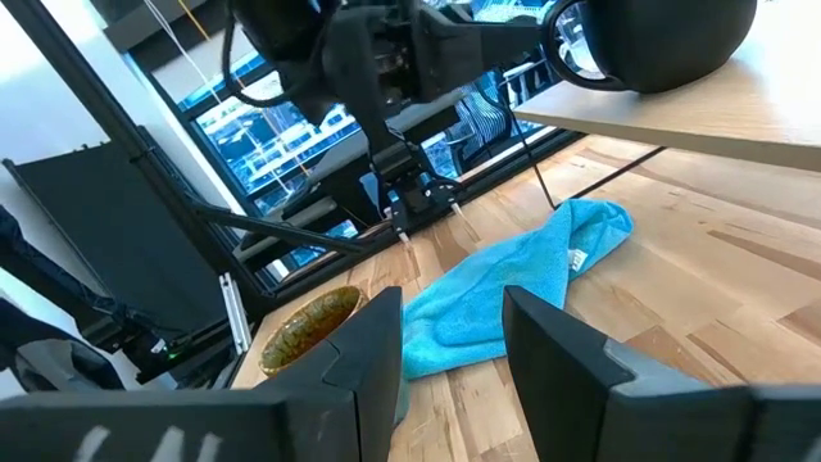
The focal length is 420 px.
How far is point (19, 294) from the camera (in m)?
2.26
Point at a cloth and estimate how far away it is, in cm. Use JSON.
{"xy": [470, 309], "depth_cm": 43.1}
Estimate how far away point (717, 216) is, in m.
0.39
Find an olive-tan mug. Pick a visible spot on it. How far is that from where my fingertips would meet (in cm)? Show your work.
Where the fingertips would meet: at (458, 302), depth ≈ 10.9 cm
Olive-tan mug: at (314, 326), depth ≈ 39.5 cm
Forward = object depth - fingertip depth = 39.5 - 10.9 = 28.6 cm
Right of the fingertips ≈ -10.8 cm
Down from the fingertips ≈ 7.2 cm
Distance = √(forward² + right² + down²) = √(28.6² + (-10.8)² + 7.2²) = 31.4 cm
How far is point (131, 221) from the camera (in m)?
2.94
